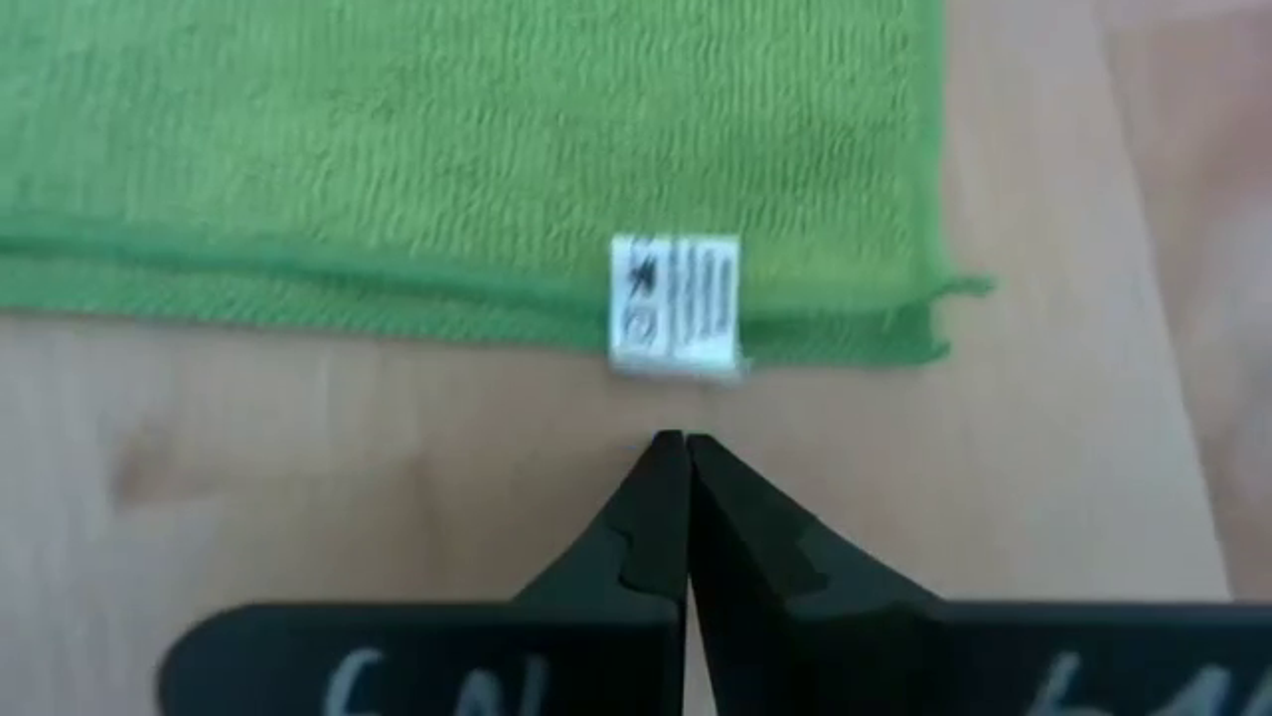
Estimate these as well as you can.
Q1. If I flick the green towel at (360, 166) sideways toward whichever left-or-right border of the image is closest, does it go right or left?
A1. left

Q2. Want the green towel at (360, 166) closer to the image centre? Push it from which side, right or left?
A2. left

